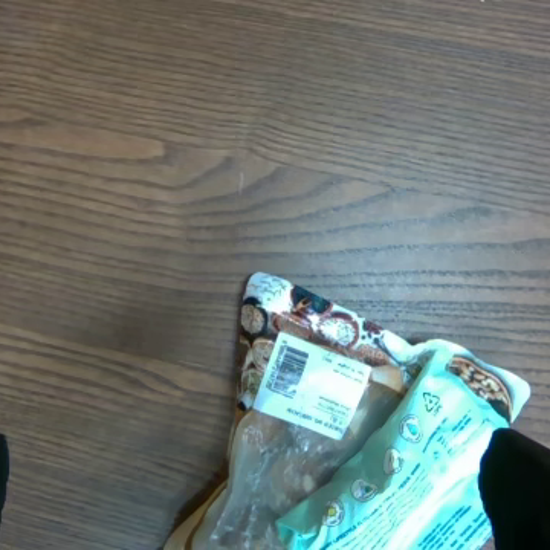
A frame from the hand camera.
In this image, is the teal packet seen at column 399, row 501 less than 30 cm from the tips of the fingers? Yes
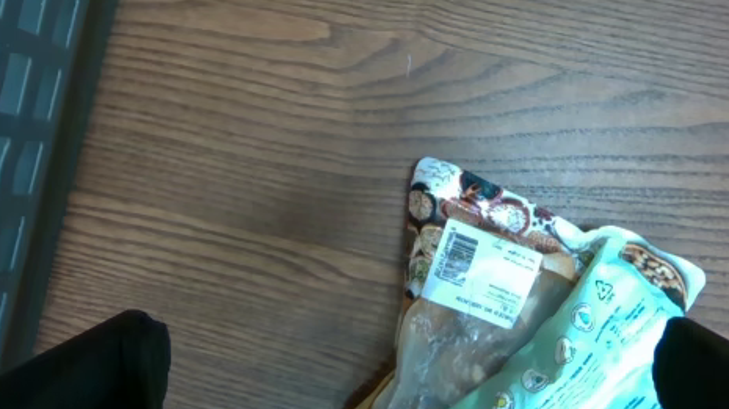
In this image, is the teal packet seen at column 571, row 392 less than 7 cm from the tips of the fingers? No
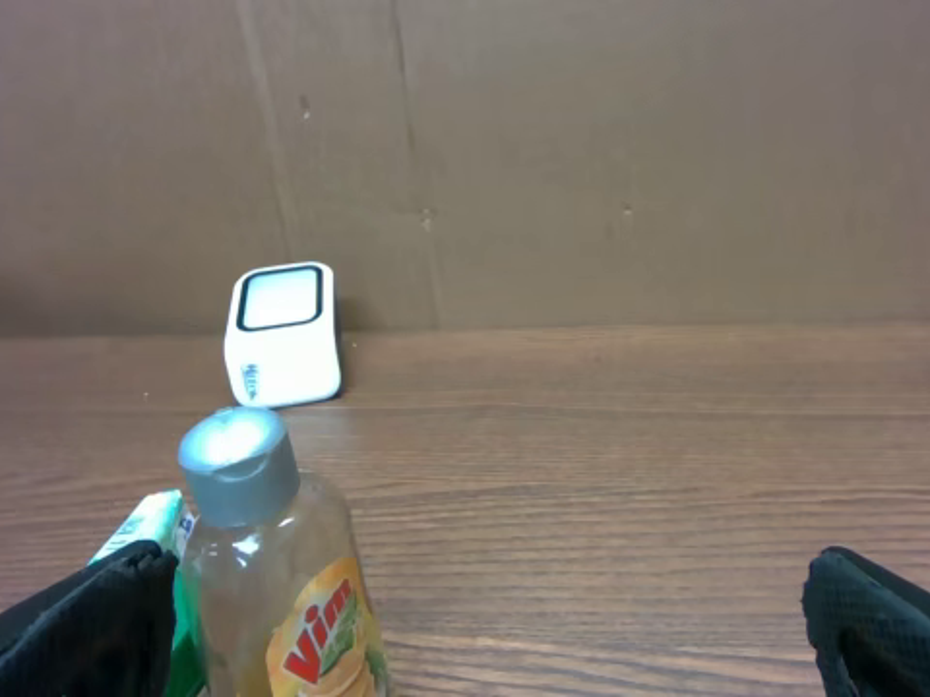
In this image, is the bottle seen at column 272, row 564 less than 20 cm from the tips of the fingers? Yes
